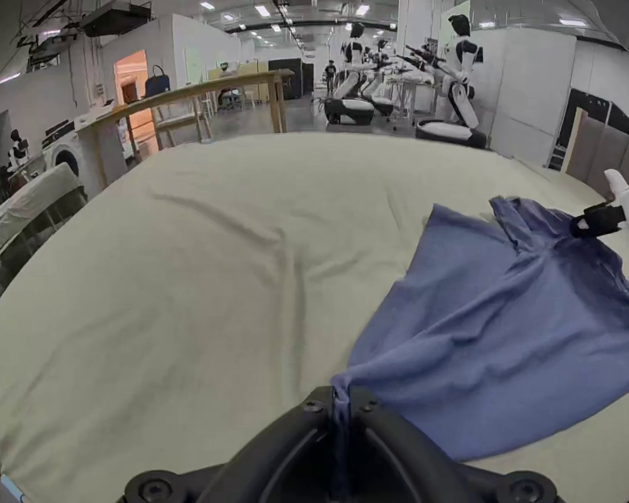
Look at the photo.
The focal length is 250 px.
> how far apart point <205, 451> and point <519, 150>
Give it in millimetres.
approximately 3489 millimetres
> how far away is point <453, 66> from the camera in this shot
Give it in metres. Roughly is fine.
approximately 1.75 metres
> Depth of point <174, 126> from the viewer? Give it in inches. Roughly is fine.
approximately 94 inches
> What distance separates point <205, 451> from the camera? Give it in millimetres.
approximately 143 millimetres
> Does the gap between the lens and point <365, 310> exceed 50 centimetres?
no
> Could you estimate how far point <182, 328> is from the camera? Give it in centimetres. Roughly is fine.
approximately 24 centimetres
